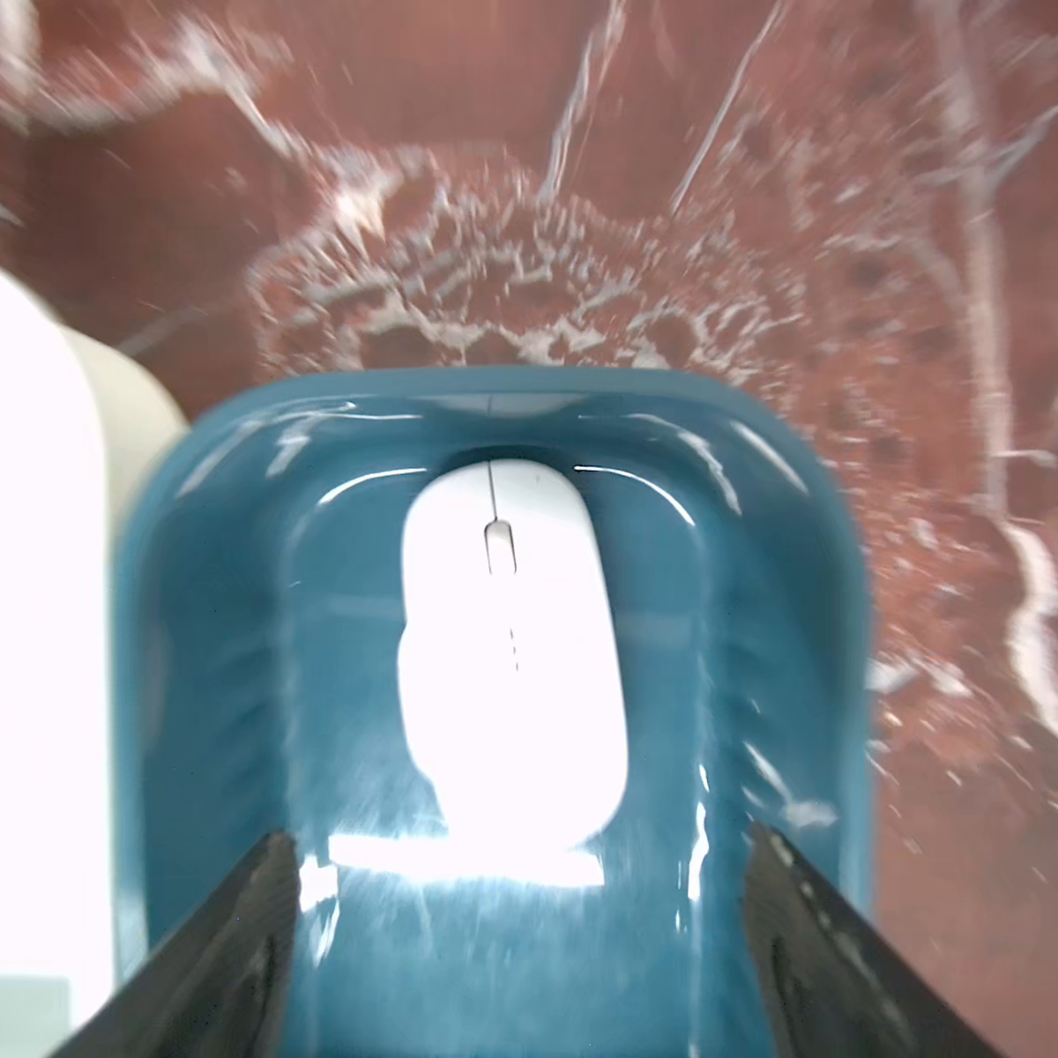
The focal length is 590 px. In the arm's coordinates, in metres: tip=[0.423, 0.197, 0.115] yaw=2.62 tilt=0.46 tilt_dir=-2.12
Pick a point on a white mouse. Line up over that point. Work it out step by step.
White mouse: pixel (506, 651)
Where the gripper would land: (520, 717)
Offset right in the image ≈ -0.004 m
Offset up in the image ≈ 0.017 m
Image right, in the arm's axes = (cos(yaw), sin(yaw)) = (cos(2.62), sin(2.62)) = (-0.867, 0.498)
Image up, in the arm's axes = (-sin(yaw), cos(yaw)) = (-0.498, -0.867)
Move = offset right × image right + offset up × image up = -0.004 × (-0.867, 0.498) + 0.017 × (-0.498, -0.867) = (-0.005, -0.017) m
New position = tip + move = (0.423, 0.197) + (-0.005, -0.017) = (0.418, 0.180) m
Length of the move = √((-0.005)² + (-0.017)²) = 0.018 m
Lined up to begin with (within 0.02 m)? 0.018 < 0.02, so yes
